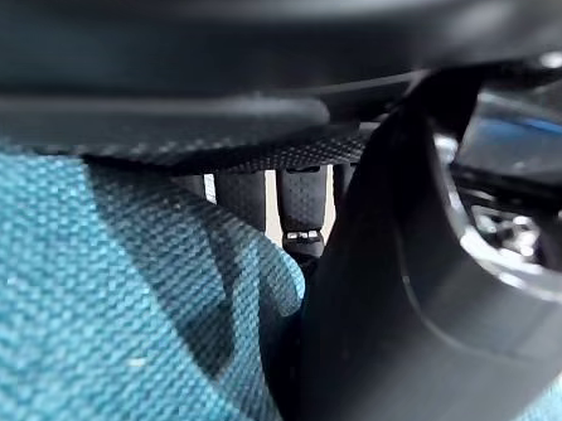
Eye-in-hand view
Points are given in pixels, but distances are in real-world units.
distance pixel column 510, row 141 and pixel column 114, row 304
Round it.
about 6 centimetres
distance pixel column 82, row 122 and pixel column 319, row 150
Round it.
about 5 centimetres
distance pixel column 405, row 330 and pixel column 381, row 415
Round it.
about 2 centimetres
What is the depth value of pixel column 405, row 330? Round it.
about 6 centimetres
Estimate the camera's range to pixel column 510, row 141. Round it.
about 6 centimetres
